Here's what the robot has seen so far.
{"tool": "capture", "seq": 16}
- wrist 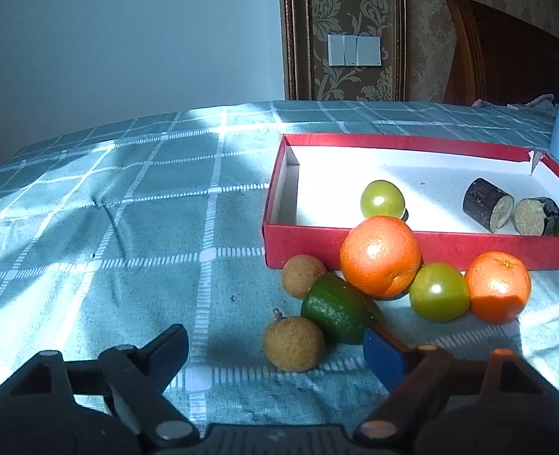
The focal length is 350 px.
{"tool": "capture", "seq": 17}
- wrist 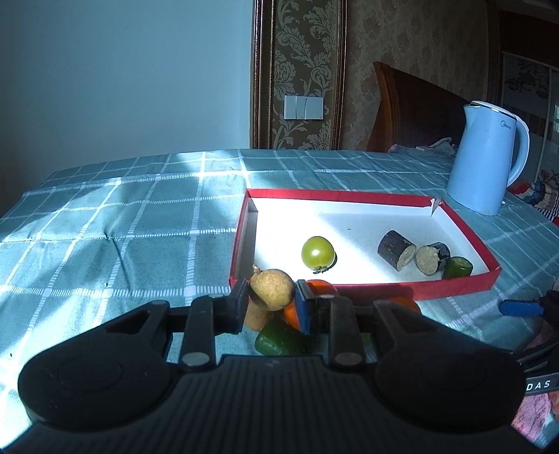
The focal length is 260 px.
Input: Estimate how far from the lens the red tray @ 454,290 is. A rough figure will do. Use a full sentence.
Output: The red tray @ 454,290 appears at a camera distance of 221 mm.
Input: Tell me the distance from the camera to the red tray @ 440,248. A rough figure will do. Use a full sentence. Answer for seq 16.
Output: Measured from the camera, the red tray @ 440,248 is 200 mm away.
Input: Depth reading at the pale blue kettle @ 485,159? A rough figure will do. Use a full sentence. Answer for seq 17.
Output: The pale blue kettle @ 485,159 appears at a camera distance of 391 mm.
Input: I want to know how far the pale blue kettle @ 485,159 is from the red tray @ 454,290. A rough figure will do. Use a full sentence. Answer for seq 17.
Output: The direct distance between the pale blue kettle @ 485,159 and the red tray @ 454,290 works out to 360 mm.
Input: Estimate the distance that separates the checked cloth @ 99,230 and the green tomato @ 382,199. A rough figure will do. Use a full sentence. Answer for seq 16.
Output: The distance of the checked cloth @ 99,230 from the green tomato @ 382,199 is about 237 mm.
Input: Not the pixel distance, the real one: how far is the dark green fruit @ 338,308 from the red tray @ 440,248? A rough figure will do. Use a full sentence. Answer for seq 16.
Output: The actual distance between the dark green fruit @ 338,308 and the red tray @ 440,248 is close to 85 mm.
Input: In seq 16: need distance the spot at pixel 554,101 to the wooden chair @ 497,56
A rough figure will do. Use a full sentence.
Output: The distance of the spot at pixel 554,101 from the wooden chair @ 497,56 is about 573 mm.
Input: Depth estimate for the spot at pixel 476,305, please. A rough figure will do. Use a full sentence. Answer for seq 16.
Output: The spot at pixel 476,305 is at a depth of 169 mm.
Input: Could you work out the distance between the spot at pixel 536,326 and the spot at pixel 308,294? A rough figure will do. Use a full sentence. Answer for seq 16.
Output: Taking depth into account, the spot at pixel 536,326 and the spot at pixel 308,294 are 147 mm apart.
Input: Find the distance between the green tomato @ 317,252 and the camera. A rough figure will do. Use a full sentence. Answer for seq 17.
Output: Looking through the camera, the green tomato @ 317,252 is about 255 mm away.
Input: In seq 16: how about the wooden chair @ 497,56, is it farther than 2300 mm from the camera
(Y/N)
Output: N.
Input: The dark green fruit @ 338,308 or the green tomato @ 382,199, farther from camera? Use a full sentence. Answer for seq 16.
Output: From the camera's viewpoint, the farther of the dark green fruit @ 338,308 and the green tomato @ 382,199 is the green tomato.
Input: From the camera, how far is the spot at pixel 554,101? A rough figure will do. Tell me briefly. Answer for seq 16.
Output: The depth of the spot at pixel 554,101 is 1210 mm.
